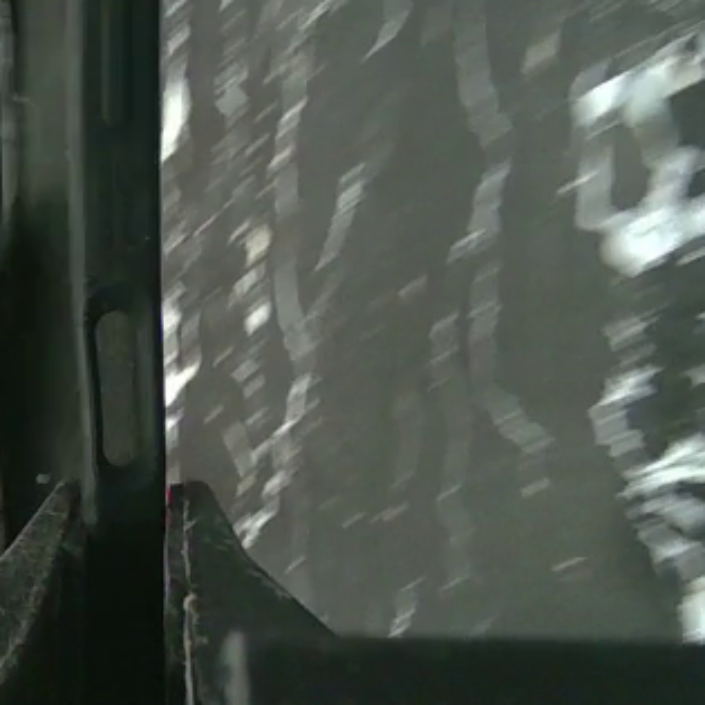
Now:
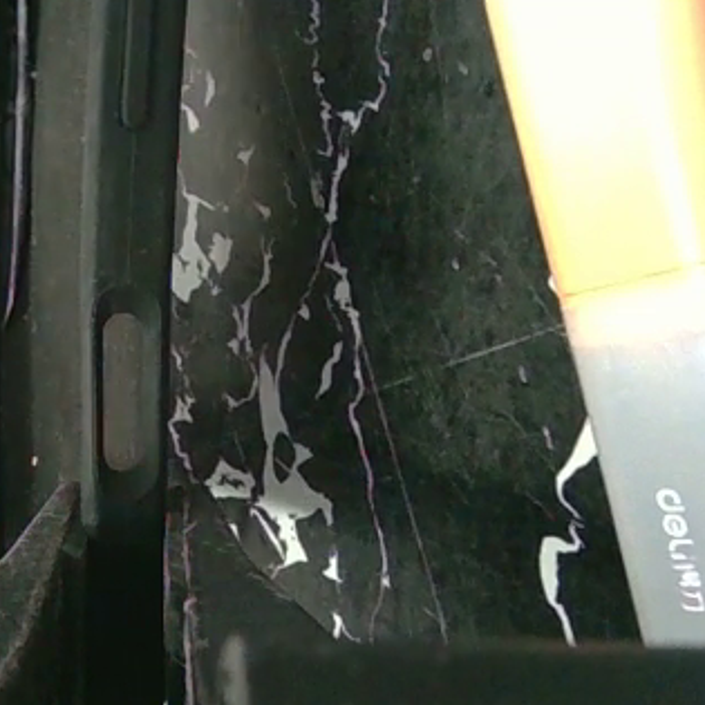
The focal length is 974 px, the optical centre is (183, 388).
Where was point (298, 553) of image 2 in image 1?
out of view
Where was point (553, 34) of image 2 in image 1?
out of view
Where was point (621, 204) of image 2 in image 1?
out of view
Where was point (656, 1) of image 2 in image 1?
out of view
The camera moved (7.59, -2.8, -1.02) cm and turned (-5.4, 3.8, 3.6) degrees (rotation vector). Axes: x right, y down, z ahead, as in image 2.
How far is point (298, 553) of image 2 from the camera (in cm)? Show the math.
Same point in image 1: out of view, so can't triangulate
Depth ≈ 18.4 cm
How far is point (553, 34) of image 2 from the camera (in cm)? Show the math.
Same point in image 1: out of view, so can't triangulate
Depth ≈ 10.4 cm
